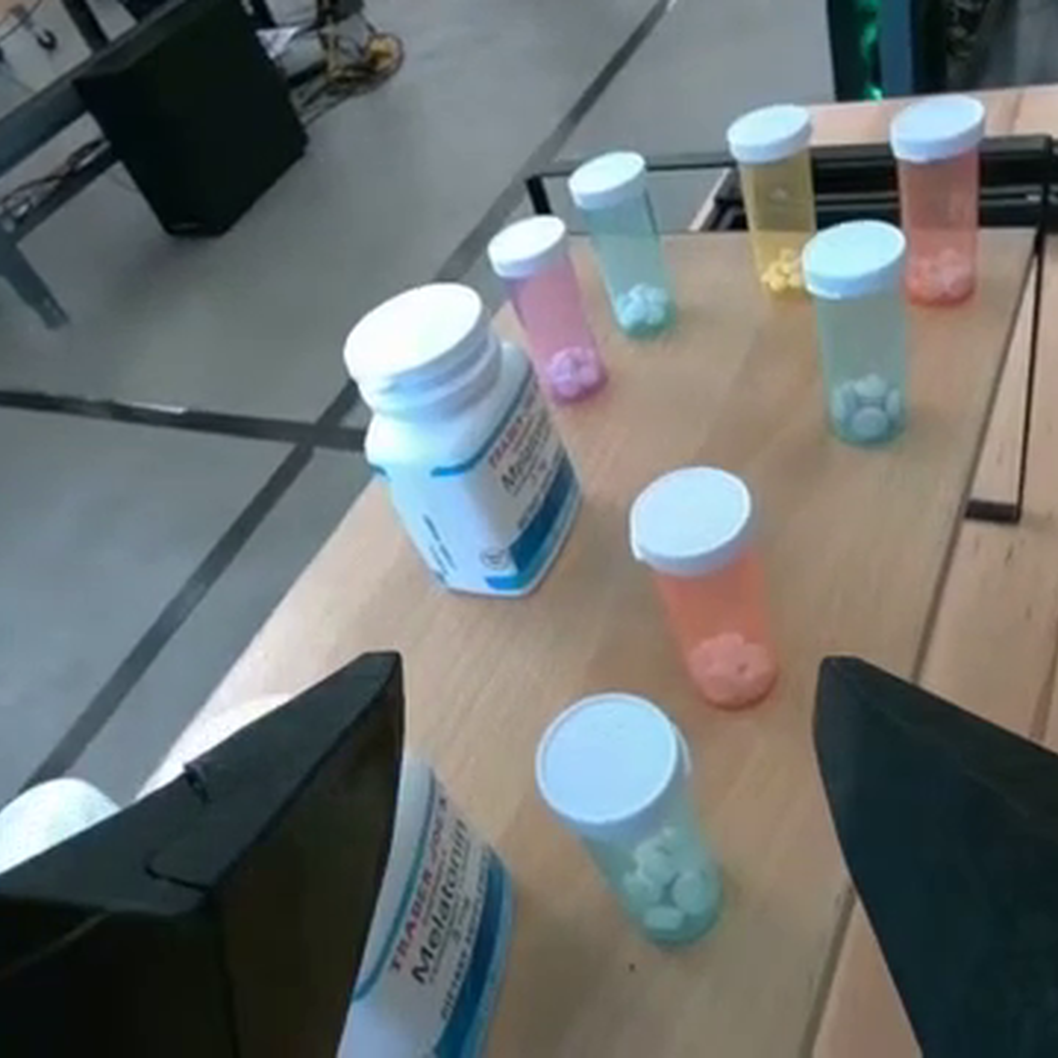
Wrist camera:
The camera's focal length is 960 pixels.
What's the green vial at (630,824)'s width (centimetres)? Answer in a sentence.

The breadth of the green vial at (630,824) is about 2 cm.

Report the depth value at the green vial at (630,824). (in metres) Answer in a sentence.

The green vial at (630,824) has a depth from the camera of 0.17 m.

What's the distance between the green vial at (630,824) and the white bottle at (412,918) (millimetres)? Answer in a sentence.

Between the green vial at (630,824) and the white bottle at (412,918), the distance is 44 mm.

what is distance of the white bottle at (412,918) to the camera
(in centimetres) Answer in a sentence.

From the lens, the white bottle at (412,918) is about 17 cm away.

